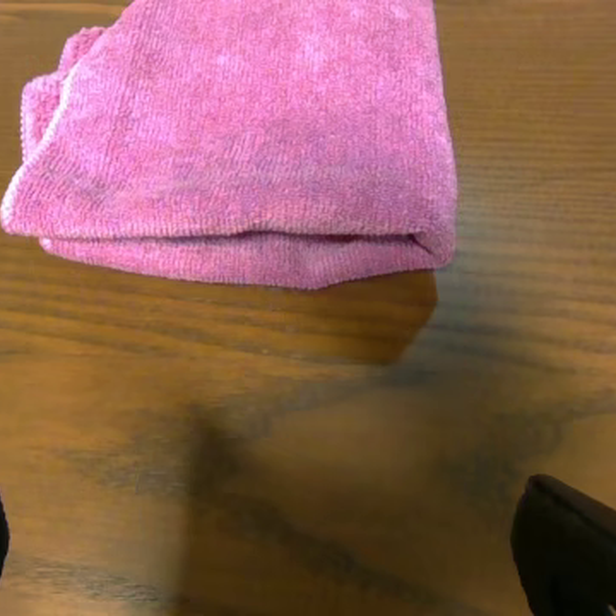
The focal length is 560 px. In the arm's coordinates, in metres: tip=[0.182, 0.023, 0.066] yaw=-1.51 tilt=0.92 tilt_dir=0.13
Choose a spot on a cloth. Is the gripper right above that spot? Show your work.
Cloth: pixel (235, 134)
Where the gripper would land: (267, 539)
Error right in the picture ≈ -0.008 m
Error up in the picture ≈ 0.126 m
Picture right, in the arm's axes = (cos(yaw), sin(yaw)) = (cos(-1.51), sin(-1.51)) = (0.061, -0.998)
Picture up, in the arm's axes = (-sin(yaw), cos(yaw)) = (0.998, 0.061)
Move = error right × picture right + error up × picture up = -0.008 × (0.061, -0.998) + 0.126 × (0.998, 0.061) = (0.125, 0.016) m
Target = tip + move = (0.182, 0.023) + (0.125, 0.016) = (0.307, 0.039) m
Length of the move = √(0.125² + 0.016²) = 0.126 m
Lined up (within 0.02 m)? 0.126 ≥ 0.02, so no
